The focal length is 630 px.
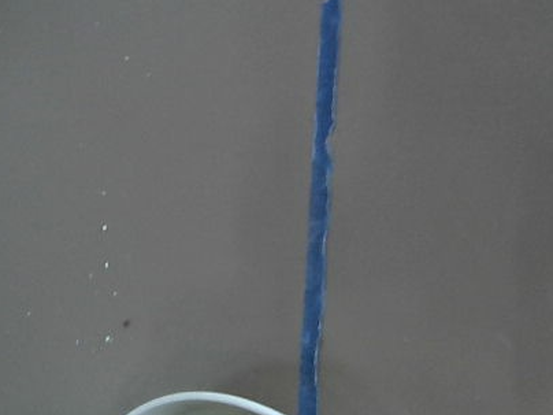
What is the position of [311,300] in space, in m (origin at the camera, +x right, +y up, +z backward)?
(0.015, -0.040, -0.267)

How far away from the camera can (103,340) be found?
340mm

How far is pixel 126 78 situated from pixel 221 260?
4.42 inches

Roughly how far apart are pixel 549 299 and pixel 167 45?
212 millimetres

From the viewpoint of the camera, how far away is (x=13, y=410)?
0.38 m

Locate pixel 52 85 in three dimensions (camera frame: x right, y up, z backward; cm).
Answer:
(-12.8, 6.9, -36.8)

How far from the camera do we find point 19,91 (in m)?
0.39

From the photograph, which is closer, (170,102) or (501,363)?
(501,363)

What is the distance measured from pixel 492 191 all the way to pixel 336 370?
0.317 ft

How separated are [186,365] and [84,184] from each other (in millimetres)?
117

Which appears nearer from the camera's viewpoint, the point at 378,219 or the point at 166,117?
the point at 378,219

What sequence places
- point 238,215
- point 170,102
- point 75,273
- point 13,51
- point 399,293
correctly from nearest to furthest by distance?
1. point 399,293
2. point 238,215
3. point 170,102
4. point 75,273
5. point 13,51

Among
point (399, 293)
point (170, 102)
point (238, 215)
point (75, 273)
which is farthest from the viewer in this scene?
point (75, 273)

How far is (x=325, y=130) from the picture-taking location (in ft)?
0.87

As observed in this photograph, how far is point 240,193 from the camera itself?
29.0cm

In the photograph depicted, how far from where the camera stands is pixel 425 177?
9.48 inches

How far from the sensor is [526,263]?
219mm

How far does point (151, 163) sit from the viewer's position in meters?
0.32

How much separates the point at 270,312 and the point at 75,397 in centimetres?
14.3

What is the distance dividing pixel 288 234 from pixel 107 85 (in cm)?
13.9

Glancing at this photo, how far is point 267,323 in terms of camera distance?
28.0 centimetres

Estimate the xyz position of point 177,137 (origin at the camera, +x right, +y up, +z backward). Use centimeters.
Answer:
(-4.9, 3.4, -31.3)

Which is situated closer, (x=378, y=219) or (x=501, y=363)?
(x=501, y=363)
